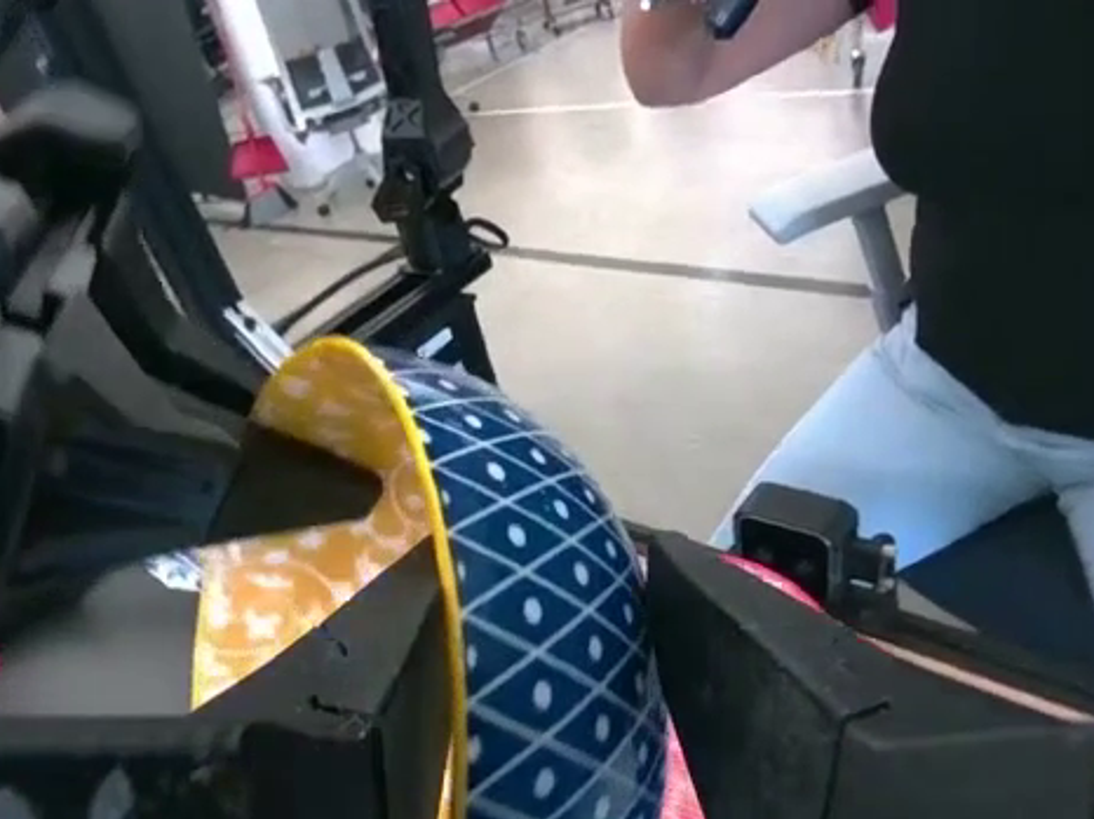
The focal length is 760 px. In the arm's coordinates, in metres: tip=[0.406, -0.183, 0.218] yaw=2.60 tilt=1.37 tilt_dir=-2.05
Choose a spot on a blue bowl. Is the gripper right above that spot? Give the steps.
Blue bowl: at (541, 599)
Spot straight below the gripper: (558, 562)
Offset right in the picture ≈ -0.001 m
Offset up in the picture ≈ -0.016 m
Picture right, in the arm's axes = (cos(yaw), sin(yaw)) = (cos(2.60), sin(2.60)) = (-0.857, 0.516)
Picture up, in the arm's axes = (-sin(yaw), cos(yaw)) = (-0.516, -0.857)
Move = offset right × picture right + offset up × picture up = -0.001 × (-0.857, 0.516) + (-0.016) × (-0.516, -0.857) = (0.009, 0.013) m
Target = tip + move = (0.406, -0.183) + (0.009, 0.013) = (0.415, -0.170) m
Distance to move = √(0.009² + 0.013²) = 0.016 m
Lined up (within 0.02 m)? 0.016 < 0.02, so yes
